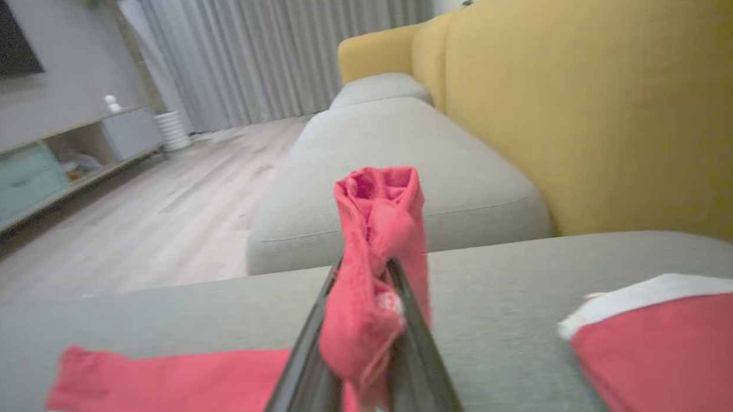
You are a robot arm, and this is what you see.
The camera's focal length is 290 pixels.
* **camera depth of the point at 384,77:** 2.2 m
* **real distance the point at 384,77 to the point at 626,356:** 2.3 m
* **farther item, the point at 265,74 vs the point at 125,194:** the point at 265,74
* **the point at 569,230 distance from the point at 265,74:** 3.6 m
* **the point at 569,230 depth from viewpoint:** 0.5 m
